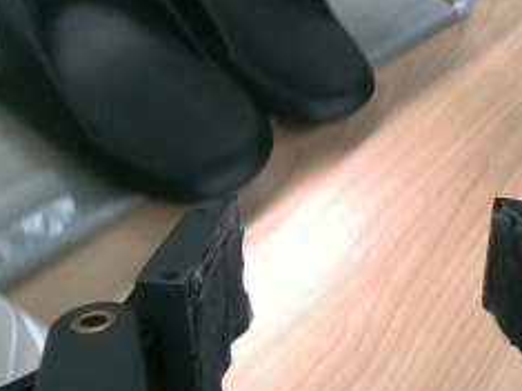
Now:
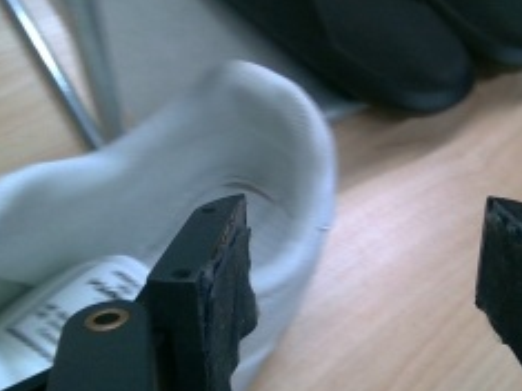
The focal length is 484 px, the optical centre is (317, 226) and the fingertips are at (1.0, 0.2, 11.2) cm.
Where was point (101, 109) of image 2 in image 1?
out of view
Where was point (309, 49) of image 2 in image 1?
[78, 143]
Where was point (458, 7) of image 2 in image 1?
[256, 62]
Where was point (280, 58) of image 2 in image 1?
[51, 153]
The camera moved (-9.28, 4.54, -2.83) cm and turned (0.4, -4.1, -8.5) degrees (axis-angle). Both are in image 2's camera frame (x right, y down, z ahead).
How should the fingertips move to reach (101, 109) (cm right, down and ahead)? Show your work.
Same point in image 1: out of view, so can't triangulate
Depth ≈ 17.2 cm
Right of the camera = (x - centre x) × depth / focal length = (101 - 317) × 17.2 / 484 = -7.7 cm
Down from the camera = (y - centre y) × depth / focal length = (109 - 226) × 17.2 / 484 = -4.2 cm
Offset = (right, down, depth) - fingertips = (-7.7, -4.2, 17.2) - (1.0, 0.2, 11.2) = (-8.7, -4.4, 6.0) cm
Is that point where the fingertips would close? no
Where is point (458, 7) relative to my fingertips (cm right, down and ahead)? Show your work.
Same point in image 1: (256, 62)
Lens distortion: small
Without the rotation = (256, 62) rotated by (-0.4, 4.1, 8.5) degrees = (315, 62)
Parallax in x = 315 - 458 = -143 px
Pixels from centre = 315 - 317 = -2 px
Depth = (focal length × move right - pixels from centre × move ahead) / parallax = (484 × (-9.28) - (-2) × (-2.83)) / (-143) = (-4491.52 - 5.66) / (-143) = -4497.18 / (-143) = 31.4 cm
Right of the camera = (x - centre x) × depth / focal length = (458 - 317) × 31.4 / 484 = 9.1 cm
Down from the camera = (y - centre y) × depth / focal length = (7 - 226) × 31.4 / 484 = -14.2 cm
Offset = (right, down, depth) - fingertips = (9.1, -14.2, 31.4) - (1.0, 0.2, 11.2) = (8.1, -14.4, 20.2) cm
Is that point where the fingertips would close? no
